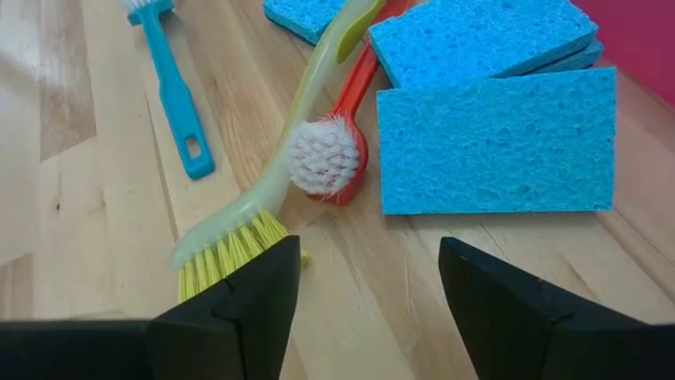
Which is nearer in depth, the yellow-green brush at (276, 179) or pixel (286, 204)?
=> The yellow-green brush at (276, 179).
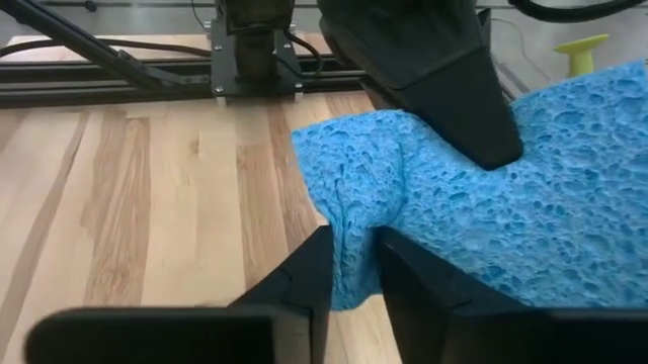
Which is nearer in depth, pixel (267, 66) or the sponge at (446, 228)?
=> The sponge at (446, 228).
